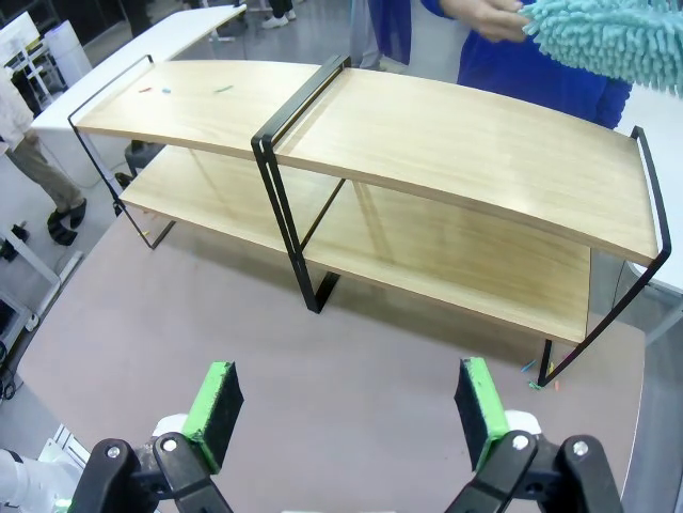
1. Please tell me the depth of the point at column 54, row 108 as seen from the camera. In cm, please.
approximately 139.4 centimetres
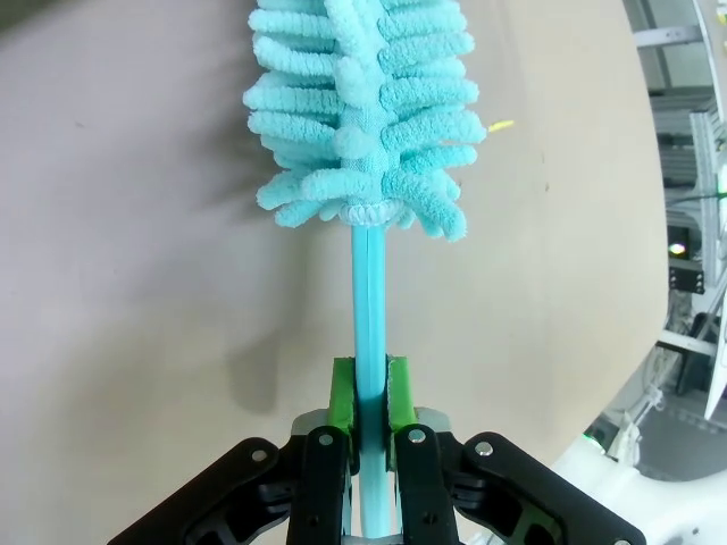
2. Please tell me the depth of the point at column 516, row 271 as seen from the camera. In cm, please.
approximately 26.5 centimetres
